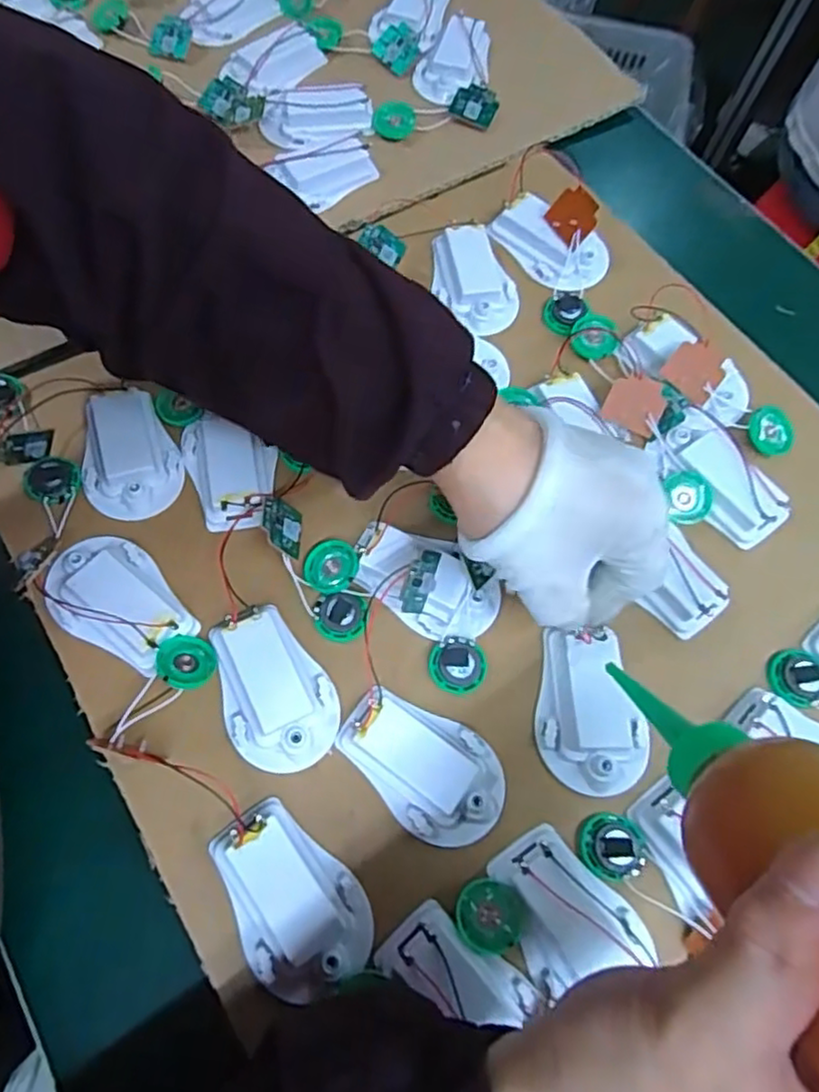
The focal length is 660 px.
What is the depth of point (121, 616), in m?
0.312
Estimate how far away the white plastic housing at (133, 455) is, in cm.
36.7
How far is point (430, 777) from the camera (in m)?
0.301
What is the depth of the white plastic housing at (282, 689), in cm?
32.0
